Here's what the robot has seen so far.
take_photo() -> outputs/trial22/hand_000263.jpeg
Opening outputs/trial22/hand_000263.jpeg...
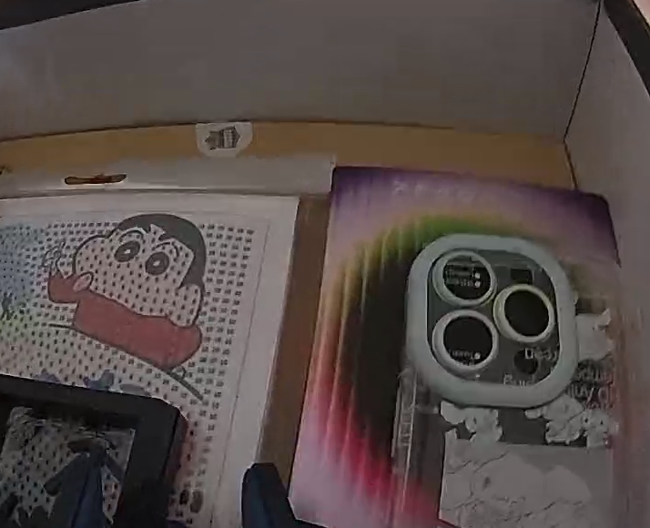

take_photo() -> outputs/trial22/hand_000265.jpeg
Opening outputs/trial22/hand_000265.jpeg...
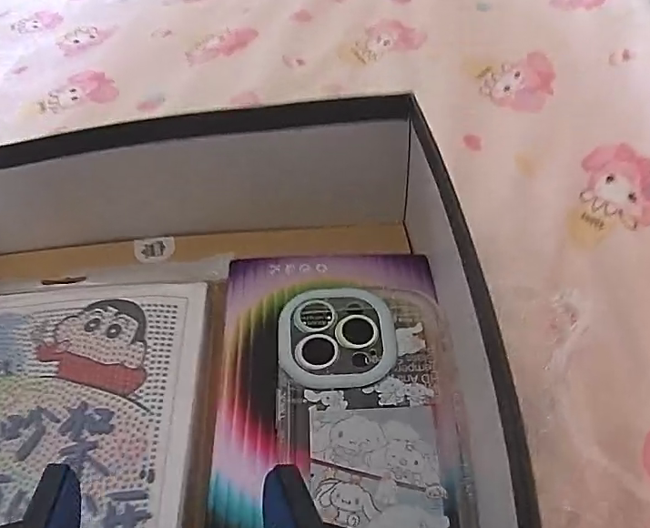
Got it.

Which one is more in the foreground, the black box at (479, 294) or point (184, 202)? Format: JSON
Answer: {"result": "black box at (479, 294)"}
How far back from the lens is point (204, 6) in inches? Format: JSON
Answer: {"result_in": 25.8}
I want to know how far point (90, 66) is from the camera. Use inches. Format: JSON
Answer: {"result_in": 21.9}
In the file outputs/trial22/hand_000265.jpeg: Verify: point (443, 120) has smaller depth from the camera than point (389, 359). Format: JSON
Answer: {"result": false}
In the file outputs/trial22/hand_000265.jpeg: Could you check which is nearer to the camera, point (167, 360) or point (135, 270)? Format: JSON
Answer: {"result": "point (167, 360)"}
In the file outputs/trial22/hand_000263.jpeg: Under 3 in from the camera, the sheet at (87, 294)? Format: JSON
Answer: {"result": false}
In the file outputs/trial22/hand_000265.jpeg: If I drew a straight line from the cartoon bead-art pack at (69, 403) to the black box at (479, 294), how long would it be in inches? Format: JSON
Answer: {"result_in": 7.1}
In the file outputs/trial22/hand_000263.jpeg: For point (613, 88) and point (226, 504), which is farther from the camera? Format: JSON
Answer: {"result": "point (613, 88)"}
